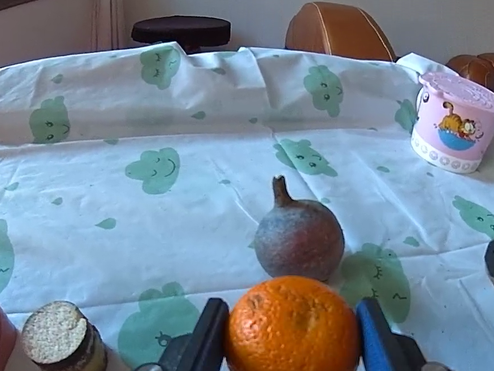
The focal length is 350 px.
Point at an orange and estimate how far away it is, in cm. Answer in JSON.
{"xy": [293, 341], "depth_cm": 9.7}
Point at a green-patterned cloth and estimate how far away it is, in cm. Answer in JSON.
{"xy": [108, 182], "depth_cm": 23.2}
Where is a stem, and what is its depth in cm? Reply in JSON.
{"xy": [280, 195], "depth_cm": 17.5}
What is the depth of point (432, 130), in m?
0.330
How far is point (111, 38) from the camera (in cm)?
176.7
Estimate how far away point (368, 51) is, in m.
1.139
